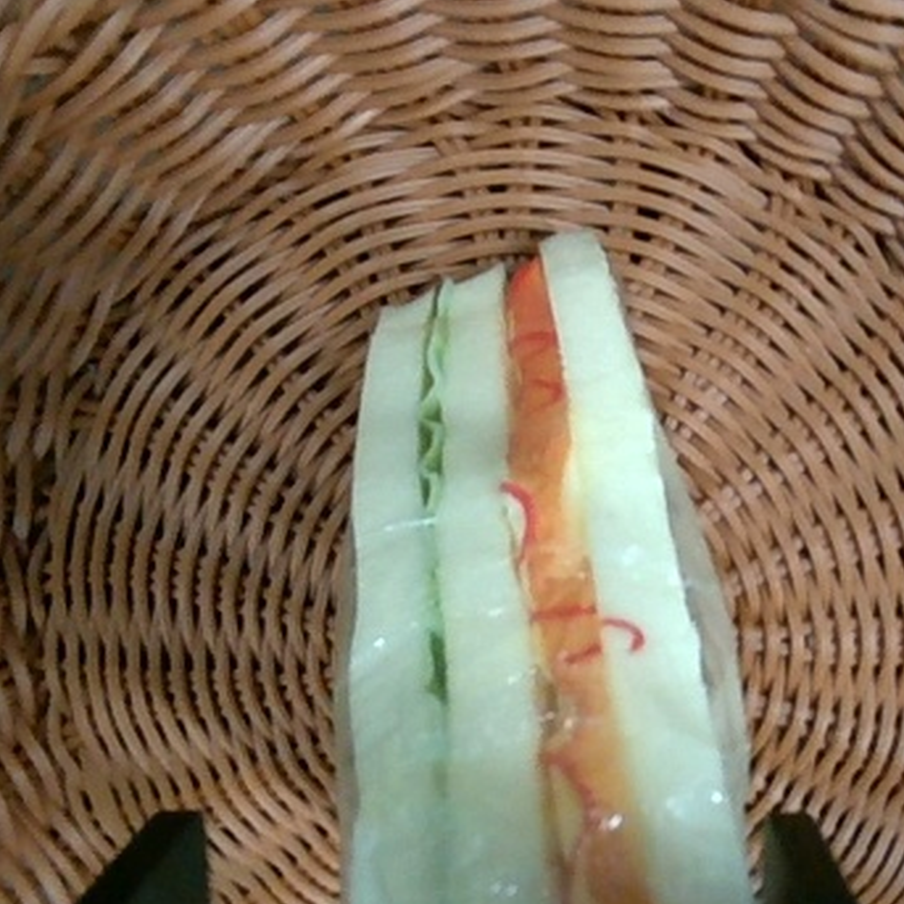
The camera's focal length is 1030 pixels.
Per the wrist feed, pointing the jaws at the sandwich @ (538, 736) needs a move up.
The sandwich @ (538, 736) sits 5.1 inches from the camera.
